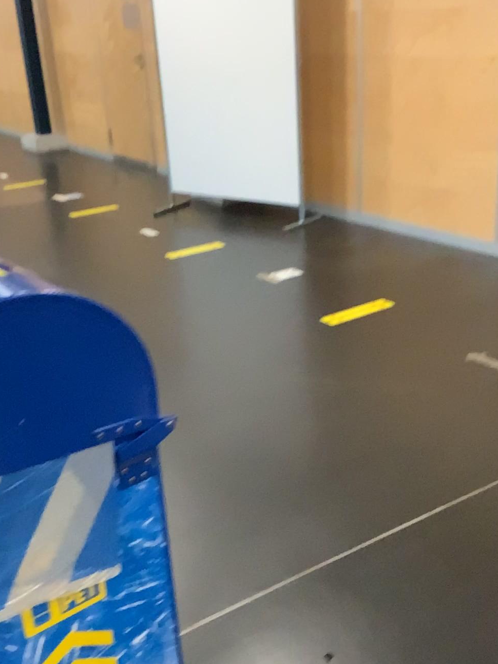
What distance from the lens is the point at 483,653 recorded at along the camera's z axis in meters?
1.88

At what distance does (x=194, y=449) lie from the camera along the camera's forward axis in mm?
2821

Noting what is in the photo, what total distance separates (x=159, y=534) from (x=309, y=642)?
870 millimetres

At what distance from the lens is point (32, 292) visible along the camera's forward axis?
1.06 m

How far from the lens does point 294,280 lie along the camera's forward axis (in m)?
4.38

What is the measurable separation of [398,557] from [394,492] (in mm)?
316

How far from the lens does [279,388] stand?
3.27 m

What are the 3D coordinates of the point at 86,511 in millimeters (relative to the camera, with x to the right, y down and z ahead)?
(-225, 248, 1126)

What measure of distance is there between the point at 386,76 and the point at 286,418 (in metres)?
2.84

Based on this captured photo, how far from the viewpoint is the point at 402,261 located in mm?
4536

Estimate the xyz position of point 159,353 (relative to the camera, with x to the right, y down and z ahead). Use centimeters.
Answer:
(-40, 10, 369)

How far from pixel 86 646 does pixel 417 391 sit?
218 centimetres

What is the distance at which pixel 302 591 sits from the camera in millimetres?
2127

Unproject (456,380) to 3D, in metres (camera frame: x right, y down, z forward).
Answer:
(0.82, 0.19, 3.26)

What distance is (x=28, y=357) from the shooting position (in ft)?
3.27

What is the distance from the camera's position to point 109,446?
44.4 inches
